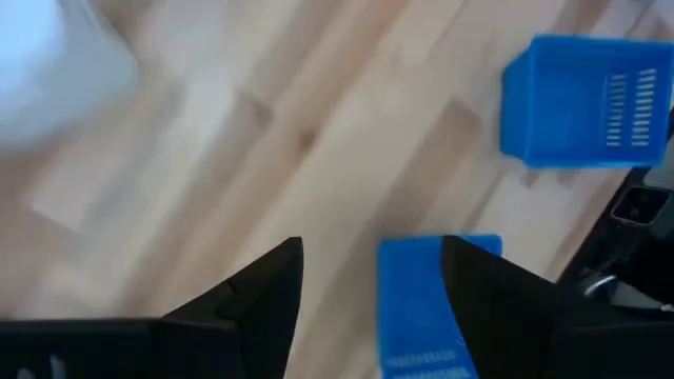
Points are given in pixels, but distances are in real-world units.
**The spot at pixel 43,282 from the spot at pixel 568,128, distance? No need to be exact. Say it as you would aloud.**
Fifty-five centimetres.

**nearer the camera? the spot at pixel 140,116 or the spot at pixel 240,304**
The spot at pixel 240,304.

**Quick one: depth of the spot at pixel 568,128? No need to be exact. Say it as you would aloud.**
Thirty-eight centimetres.

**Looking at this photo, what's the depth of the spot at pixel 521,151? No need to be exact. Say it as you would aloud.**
Thirty-one centimetres.

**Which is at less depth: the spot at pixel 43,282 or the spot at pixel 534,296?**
The spot at pixel 534,296.

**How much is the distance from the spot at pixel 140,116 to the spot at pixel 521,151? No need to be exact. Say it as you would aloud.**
Thirty-five centimetres.

